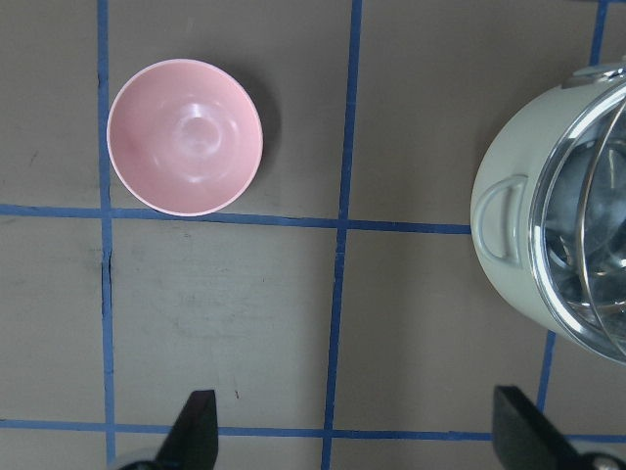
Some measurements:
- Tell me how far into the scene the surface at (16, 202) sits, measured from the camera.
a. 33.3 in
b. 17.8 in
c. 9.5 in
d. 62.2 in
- b
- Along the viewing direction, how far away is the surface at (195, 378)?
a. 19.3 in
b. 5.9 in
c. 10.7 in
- a
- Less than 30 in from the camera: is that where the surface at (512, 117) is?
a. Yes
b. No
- a
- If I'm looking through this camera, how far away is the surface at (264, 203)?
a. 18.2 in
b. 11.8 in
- a
